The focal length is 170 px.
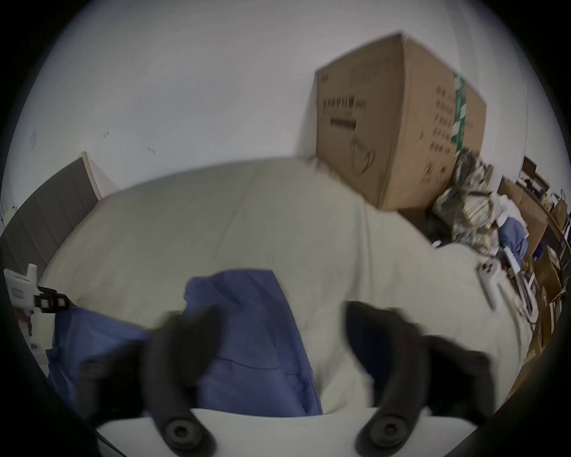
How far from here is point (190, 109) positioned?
0.621 meters

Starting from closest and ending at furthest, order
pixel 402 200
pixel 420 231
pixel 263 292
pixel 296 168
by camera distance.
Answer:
pixel 263 292, pixel 420 231, pixel 402 200, pixel 296 168

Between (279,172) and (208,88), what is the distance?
1.917 ft

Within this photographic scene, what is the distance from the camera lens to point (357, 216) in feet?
1.300

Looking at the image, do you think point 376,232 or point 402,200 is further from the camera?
point 402,200

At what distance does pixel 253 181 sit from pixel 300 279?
43.4cm

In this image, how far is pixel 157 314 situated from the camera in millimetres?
195

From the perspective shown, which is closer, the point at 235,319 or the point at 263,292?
the point at 235,319

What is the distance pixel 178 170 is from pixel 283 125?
0.628 meters

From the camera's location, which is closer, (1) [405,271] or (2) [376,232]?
(1) [405,271]

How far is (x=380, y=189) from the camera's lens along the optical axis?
40.0 cm

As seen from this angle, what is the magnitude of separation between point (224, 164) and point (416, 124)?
834 millimetres

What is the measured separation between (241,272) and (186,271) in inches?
4.23

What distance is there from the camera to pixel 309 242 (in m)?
0.325

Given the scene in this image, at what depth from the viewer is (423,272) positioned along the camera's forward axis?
246 mm

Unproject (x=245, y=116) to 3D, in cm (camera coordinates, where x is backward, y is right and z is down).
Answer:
(-70.8, -20.0, -56.1)

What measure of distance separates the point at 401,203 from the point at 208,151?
0.896 metres

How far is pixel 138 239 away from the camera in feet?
1.115

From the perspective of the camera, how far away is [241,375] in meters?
0.136

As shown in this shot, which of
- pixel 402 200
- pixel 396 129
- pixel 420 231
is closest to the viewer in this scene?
pixel 396 129

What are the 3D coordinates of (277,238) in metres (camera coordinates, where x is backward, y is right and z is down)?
(-0.338, -0.016, 0.018)

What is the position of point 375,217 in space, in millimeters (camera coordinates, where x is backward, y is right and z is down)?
(-393, 229, -29)

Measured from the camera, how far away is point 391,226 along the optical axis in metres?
0.363
